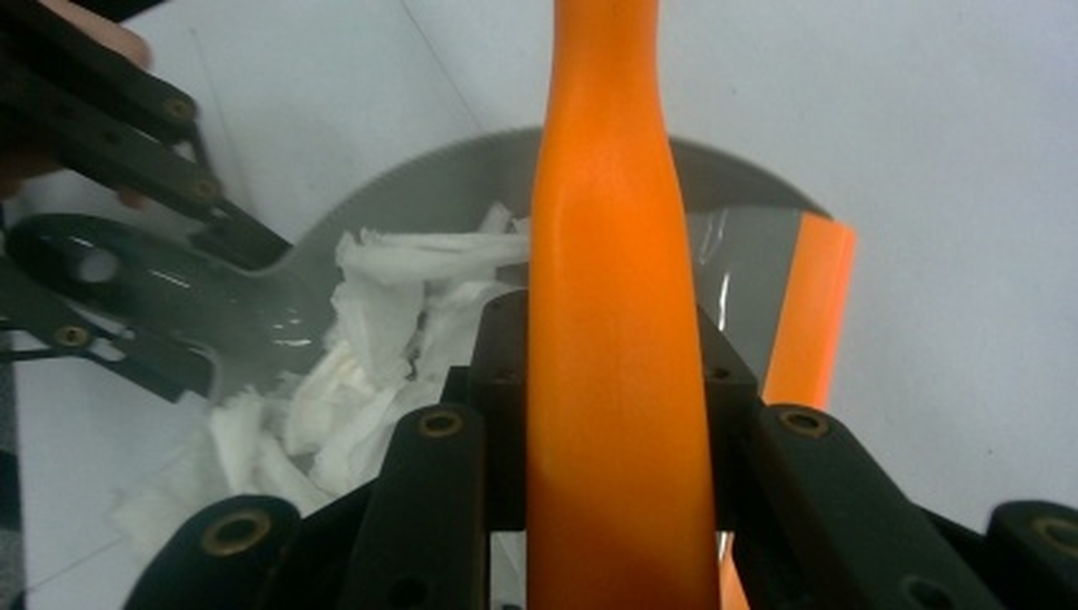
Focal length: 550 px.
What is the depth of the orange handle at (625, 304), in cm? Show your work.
Real span ≈ 2.4 cm
Opposite edges: (530, 307), (695, 303)
Span in pixels = sqrt((695 - 530)^2 + (307 - 303)^2) = 165 px
Depth = focal length * real span / span in pixels = 550 * 2.4 / 165 = 8.0 cm
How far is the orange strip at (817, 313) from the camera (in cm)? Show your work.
Real span ≈ 1.6 cm
Opposite edges: (785, 307), (842, 318)
Span in pixels = sqrt((842 - 785)^2 + (318 - 307)^2) = 58 px
Depth = focal length * real span / span in pixels = 550 * 1.6 / 58 = 15.2 cm
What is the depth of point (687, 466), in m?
0.071
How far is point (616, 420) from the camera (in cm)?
7.2
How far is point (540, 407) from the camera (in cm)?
7.5
